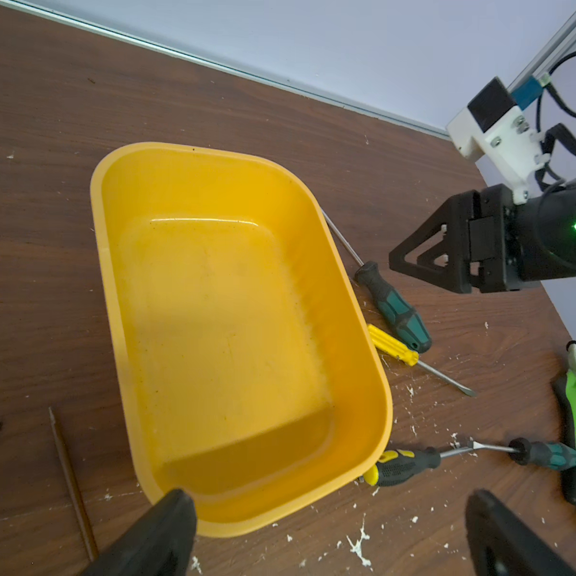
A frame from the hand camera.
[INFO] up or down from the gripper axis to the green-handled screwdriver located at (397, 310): down
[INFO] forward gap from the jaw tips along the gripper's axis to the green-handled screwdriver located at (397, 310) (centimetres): 24
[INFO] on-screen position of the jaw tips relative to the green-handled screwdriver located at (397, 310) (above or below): below
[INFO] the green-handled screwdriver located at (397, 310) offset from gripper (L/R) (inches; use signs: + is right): 3
